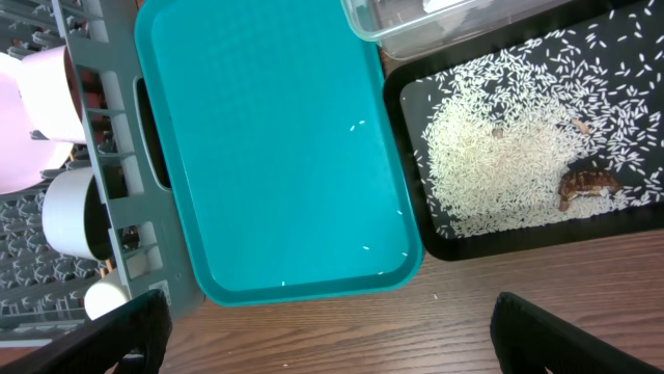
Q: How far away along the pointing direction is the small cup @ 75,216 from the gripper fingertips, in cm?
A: It's 23.3 cm.
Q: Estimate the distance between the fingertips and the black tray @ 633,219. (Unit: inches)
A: 12.4 in from the fingertips.
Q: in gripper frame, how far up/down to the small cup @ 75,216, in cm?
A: Go 10.5 cm down.
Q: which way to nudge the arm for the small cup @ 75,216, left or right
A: It's left for the small cup @ 75,216.
